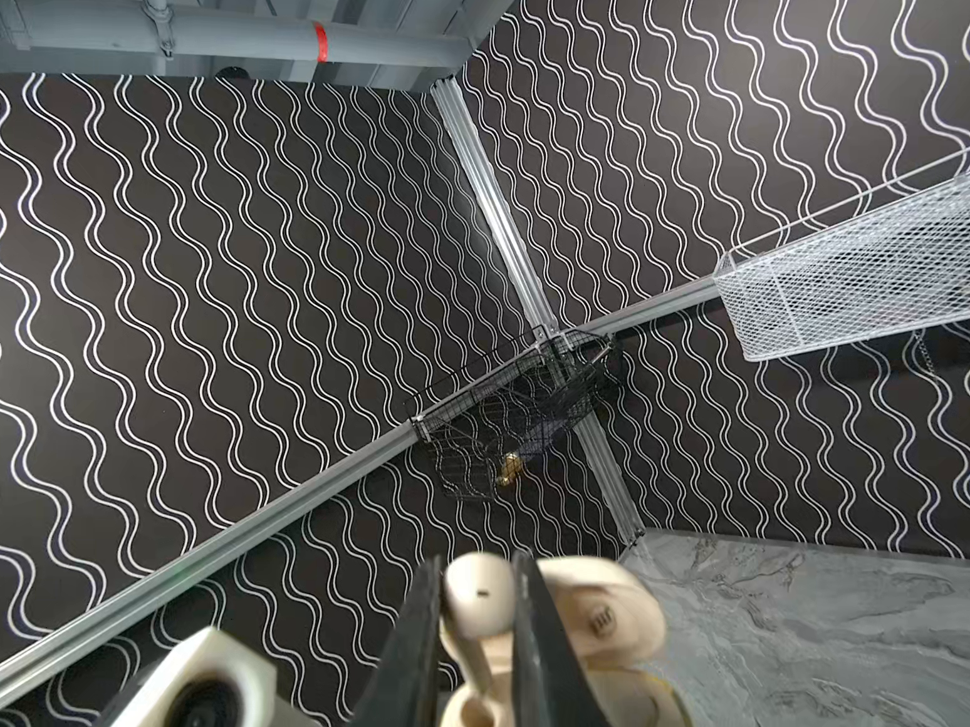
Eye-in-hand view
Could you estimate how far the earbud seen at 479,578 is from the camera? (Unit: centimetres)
8.4

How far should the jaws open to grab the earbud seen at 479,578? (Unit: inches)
0.5

